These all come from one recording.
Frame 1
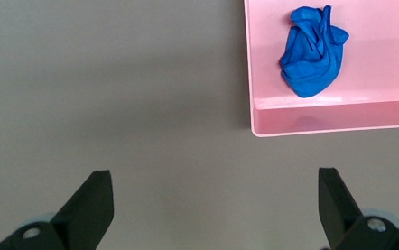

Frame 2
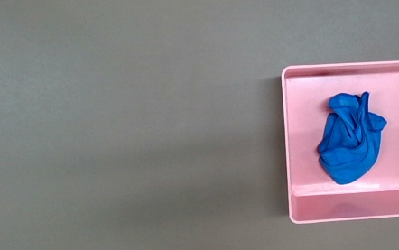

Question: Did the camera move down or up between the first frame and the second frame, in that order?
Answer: Up.

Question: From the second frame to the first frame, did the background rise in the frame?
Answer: Yes.

